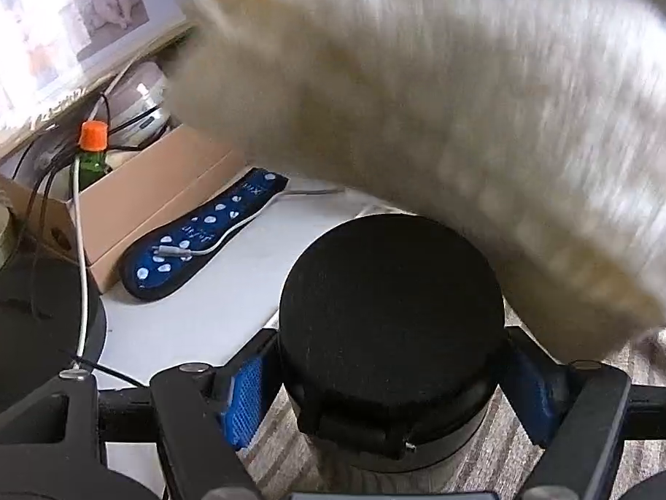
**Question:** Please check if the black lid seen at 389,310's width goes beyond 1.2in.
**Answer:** Yep.

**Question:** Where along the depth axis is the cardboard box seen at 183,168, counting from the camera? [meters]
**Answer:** 0.475m.

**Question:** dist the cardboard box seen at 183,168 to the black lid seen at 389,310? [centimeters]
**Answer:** 40.8cm.

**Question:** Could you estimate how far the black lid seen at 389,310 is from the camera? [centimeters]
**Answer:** 11.7cm.

